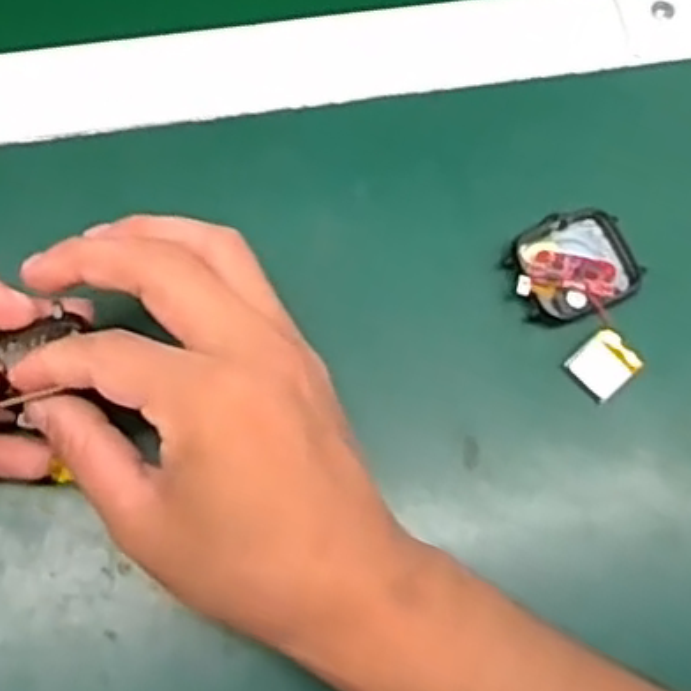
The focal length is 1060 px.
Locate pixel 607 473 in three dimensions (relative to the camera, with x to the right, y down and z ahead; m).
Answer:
(0.093, 0.044, 0.400)

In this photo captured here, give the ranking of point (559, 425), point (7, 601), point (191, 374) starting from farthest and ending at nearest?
point (559, 425)
point (7, 601)
point (191, 374)

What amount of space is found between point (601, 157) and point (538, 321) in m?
0.075

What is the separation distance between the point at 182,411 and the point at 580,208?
0.194m

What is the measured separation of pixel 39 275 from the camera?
1.085 feet

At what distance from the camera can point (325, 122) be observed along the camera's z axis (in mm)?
424

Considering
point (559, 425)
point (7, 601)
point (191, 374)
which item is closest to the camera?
point (191, 374)

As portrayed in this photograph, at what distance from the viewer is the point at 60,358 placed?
32.2 cm

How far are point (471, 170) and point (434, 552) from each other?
0.523ft

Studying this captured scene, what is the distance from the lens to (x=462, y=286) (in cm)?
41.1

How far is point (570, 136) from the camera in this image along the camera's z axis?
428mm

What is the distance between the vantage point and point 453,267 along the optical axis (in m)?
0.413

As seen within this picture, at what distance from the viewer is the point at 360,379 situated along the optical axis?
0.410 meters

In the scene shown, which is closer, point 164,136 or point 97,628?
point 97,628

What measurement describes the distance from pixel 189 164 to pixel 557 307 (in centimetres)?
15.3

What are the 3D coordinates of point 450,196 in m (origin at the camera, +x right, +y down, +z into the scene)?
(0.041, -0.059, 0.419)

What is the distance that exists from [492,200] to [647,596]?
0.152m

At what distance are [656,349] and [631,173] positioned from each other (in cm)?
7.1

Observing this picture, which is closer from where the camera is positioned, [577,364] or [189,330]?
[189,330]

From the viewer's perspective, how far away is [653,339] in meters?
0.412

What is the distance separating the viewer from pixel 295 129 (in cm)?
42.3

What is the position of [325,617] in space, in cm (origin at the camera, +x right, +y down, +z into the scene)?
(-0.6, 7.5, 30.9)

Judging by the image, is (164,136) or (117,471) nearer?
(117,471)
